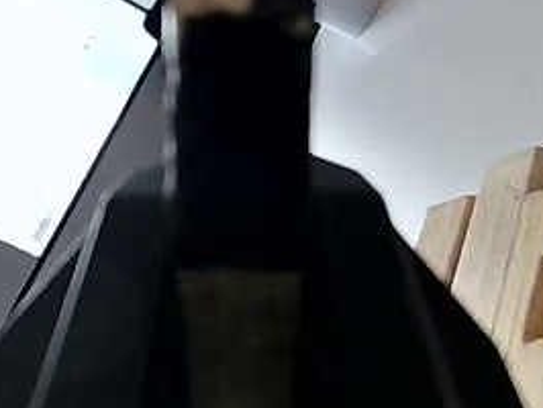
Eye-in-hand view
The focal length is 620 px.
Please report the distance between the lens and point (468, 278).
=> About 12.1in.
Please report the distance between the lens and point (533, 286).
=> About 10.5in.
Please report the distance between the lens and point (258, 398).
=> About 3.1in.
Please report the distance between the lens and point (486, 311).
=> About 11.2in.
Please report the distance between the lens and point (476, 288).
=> About 11.8in.
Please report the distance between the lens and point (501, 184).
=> About 12.5in.
